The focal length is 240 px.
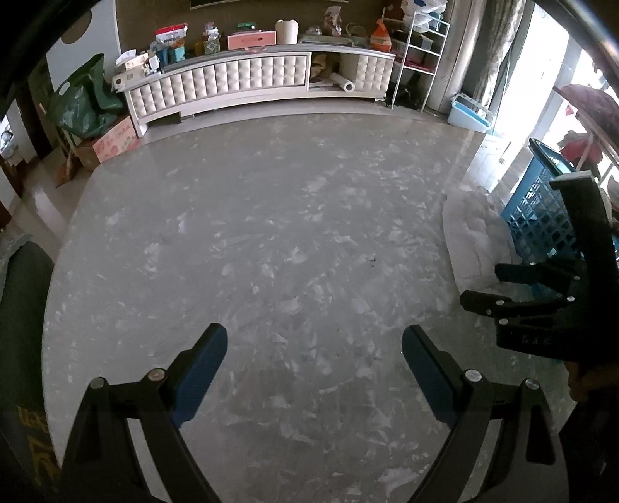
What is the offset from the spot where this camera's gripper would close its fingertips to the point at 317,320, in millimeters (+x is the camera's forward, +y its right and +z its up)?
(43, 4, -12)

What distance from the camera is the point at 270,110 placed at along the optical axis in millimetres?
1182

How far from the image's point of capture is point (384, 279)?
19.6 cm

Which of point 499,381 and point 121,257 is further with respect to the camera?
point 121,257

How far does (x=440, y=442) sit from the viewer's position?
0.123 meters

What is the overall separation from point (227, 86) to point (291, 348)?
1.458 meters

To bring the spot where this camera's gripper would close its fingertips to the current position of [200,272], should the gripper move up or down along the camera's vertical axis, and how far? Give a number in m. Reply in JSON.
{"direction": "up", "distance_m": 0.023}

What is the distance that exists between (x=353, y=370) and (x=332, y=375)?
1.6 cm

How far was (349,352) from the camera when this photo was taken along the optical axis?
0.162 meters

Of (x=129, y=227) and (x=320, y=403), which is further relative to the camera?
(x=129, y=227)

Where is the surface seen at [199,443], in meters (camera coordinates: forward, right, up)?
(0.116, -0.080, -0.131)

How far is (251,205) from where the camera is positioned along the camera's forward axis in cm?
22.9

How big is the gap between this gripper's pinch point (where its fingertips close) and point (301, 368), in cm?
4.9

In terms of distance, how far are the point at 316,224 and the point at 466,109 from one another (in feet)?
6.577

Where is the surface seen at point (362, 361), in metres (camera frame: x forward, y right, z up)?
(0.159, 0.036, -0.074)

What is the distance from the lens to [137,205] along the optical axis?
0.731 feet

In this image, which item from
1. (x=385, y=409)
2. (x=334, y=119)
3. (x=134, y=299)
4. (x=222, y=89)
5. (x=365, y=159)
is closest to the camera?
(x=385, y=409)

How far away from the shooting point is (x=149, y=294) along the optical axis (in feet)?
0.561

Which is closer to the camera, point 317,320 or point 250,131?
point 317,320

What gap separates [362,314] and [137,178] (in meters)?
0.326

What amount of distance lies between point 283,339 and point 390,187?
205 mm

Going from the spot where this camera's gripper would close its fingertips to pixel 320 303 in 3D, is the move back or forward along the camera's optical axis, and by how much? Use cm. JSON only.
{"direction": "forward", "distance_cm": 5.0}

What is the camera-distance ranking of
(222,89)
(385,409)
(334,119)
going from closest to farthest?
(385,409) < (334,119) < (222,89)

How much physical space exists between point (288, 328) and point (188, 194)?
0.184m

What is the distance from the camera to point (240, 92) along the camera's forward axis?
3.588ft

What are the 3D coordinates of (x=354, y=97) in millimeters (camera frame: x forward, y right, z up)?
(1411, 305, 1166)

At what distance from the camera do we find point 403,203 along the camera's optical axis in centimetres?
24.7
